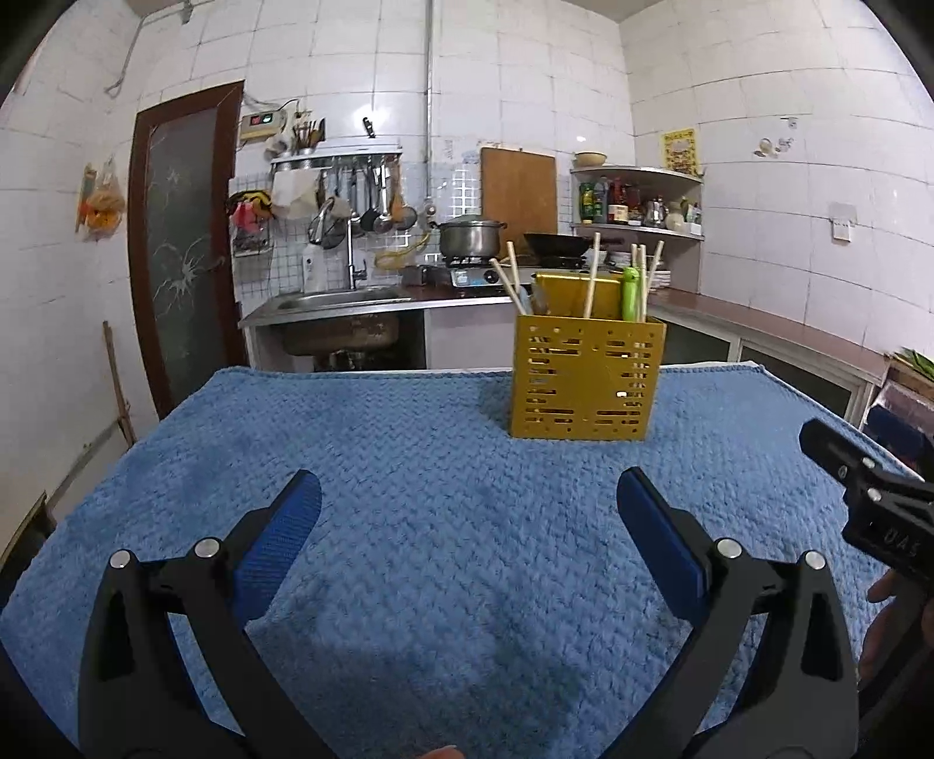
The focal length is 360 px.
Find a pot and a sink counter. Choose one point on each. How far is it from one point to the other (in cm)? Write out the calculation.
Pot: pixel (469, 236), depth ≈ 131.5 cm
Sink counter: pixel (331, 310), depth ≈ 105.0 cm
Difference across the image ≈ 53.9 cm
Depth difference = 131.5 − 105.0 = 26.5 cm
Total distance = √(difference across the image² + depth difference²) = √(53.9² + 26.5²) = 60.1 cm
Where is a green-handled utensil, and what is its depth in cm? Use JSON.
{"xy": [630, 295], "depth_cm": 37.4}
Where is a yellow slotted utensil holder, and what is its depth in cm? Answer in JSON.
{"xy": [585, 379], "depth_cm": 34.6}
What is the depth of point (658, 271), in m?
1.733
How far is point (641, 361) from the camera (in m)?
0.332
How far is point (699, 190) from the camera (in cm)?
147.2
